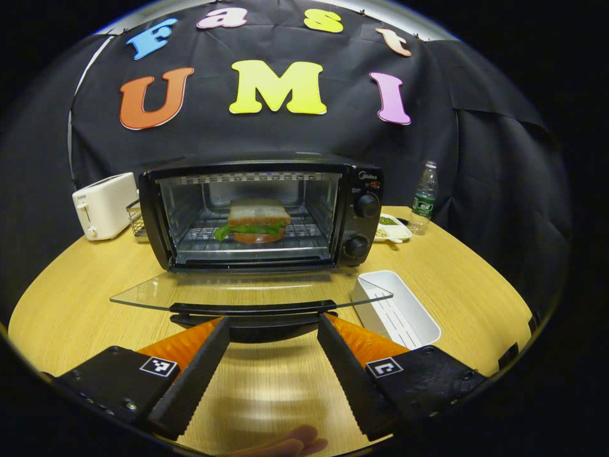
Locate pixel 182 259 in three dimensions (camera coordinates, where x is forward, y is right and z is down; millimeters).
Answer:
(275, -192, 55)

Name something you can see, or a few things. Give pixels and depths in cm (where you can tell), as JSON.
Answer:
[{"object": "round wooden bench", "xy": [77, 304]}, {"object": "small divided dish", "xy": [394, 227], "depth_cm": 48.2}]

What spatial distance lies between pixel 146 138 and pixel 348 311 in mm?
817

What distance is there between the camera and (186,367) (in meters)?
0.062

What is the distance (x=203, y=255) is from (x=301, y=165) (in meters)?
0.209

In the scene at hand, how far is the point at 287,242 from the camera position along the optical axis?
328 mm

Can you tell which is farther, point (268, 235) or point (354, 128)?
point (354, 128)

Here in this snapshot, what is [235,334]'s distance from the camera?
0.126m

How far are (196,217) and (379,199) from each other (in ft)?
1.116

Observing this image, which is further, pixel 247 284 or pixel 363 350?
pixel 247 284

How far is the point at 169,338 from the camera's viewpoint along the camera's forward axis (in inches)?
3.37

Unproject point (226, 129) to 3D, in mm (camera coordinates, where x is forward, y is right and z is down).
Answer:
(568, -250, -380)

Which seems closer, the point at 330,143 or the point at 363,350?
the point at 363,350

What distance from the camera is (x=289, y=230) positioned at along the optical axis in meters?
0.348

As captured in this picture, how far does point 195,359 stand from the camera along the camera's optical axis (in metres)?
0.072

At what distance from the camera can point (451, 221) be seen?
84.3cm

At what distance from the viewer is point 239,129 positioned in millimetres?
579

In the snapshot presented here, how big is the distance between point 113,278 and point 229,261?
0.240 metres
